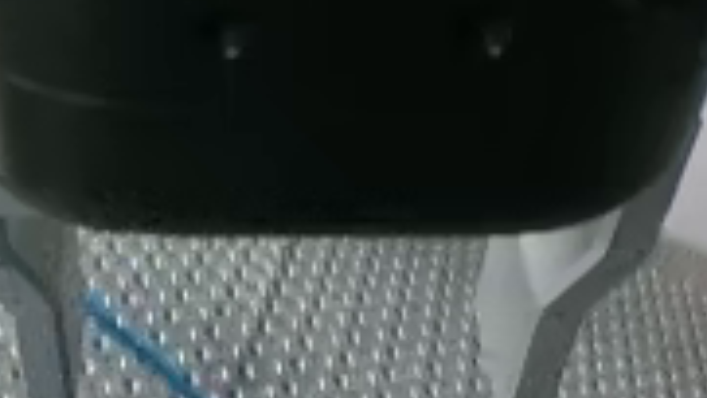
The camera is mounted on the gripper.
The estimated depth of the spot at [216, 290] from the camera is 548 millimetres.
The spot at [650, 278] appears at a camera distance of 735 millimetres.
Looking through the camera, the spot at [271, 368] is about 509 millimetres away.
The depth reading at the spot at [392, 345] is 559 millimetres.
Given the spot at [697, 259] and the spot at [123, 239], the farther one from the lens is the spot at [697, 259].
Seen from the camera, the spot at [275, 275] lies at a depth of 580 millimetres.
